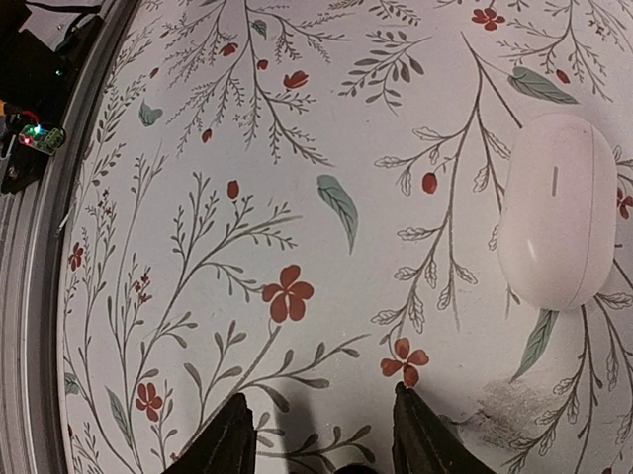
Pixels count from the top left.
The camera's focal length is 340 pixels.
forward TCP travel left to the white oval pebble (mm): 10
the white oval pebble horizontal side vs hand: right
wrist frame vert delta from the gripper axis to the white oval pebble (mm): up: 59
